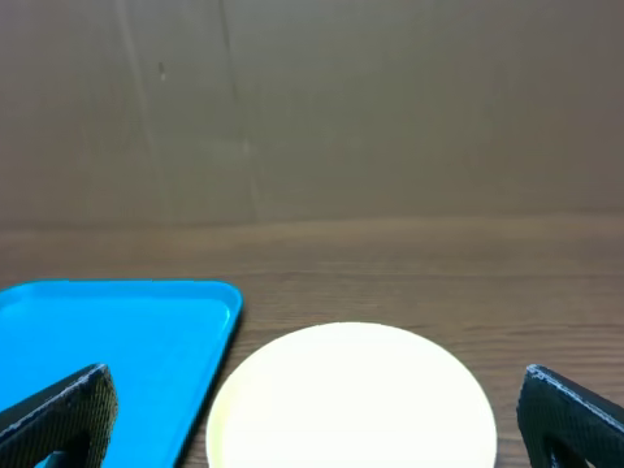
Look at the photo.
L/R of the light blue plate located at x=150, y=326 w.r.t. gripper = left
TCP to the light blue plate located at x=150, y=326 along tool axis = 26.7 cm
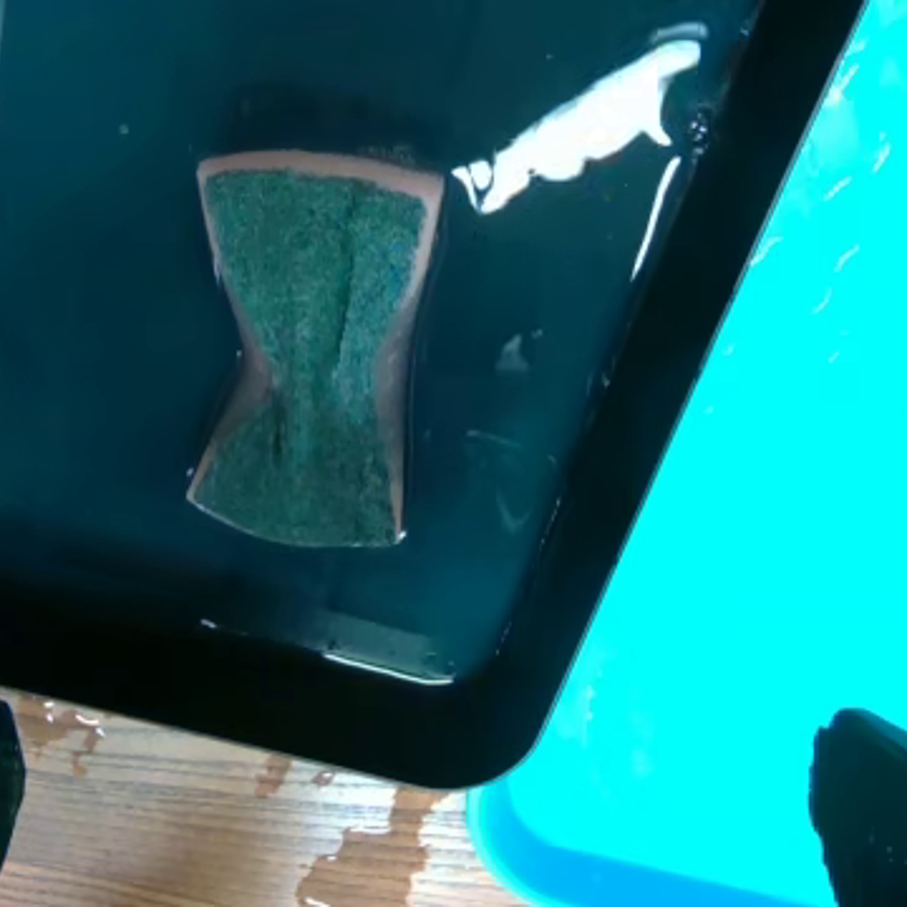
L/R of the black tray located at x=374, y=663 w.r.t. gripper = left
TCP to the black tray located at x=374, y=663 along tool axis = 12.1 cm
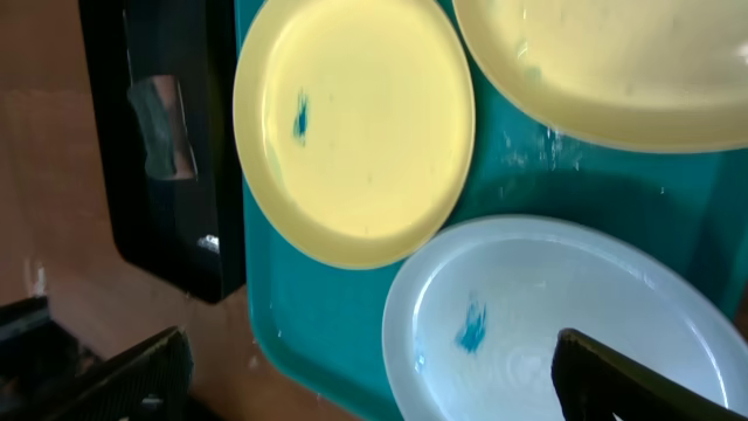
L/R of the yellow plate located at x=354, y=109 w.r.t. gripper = left
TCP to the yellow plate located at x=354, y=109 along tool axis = 18.2 cm
